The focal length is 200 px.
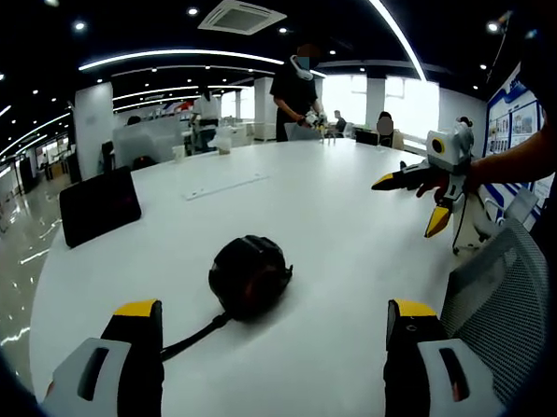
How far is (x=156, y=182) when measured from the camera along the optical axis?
65.4 centimetres

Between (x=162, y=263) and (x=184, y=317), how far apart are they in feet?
0.40

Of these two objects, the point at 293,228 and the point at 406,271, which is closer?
the point at 406,271

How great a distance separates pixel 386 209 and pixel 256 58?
512.8cm

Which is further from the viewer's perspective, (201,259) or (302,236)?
(302,236)

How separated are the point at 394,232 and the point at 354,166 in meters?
0.56

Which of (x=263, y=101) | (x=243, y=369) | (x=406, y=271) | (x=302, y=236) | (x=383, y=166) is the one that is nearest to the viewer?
(x=243, y=369)

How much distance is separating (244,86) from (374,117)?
14.150 ft

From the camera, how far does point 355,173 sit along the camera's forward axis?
30.21 inches

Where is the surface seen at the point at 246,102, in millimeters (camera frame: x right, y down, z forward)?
(-1102, -3639, 5995)

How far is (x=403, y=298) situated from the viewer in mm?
217

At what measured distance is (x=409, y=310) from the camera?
3.09 inches

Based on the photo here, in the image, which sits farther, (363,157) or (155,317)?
(363,157)

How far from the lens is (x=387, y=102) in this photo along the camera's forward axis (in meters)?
4.22

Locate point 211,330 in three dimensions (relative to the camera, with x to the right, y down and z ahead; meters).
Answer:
(-0.076, 0.138, 0.184)

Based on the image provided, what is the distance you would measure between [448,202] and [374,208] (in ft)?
0.85

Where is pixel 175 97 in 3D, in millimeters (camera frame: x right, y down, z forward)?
(-3526, -3818, 5306)

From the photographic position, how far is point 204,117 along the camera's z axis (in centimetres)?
257.9

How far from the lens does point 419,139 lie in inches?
153.76

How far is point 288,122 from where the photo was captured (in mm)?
1617

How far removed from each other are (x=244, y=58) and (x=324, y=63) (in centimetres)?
236.9

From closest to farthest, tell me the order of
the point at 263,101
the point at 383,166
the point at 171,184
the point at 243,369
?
the point at 243,369
the point at 171,184
the point at 383,166
the point at 263,101

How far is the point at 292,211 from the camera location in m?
0.45
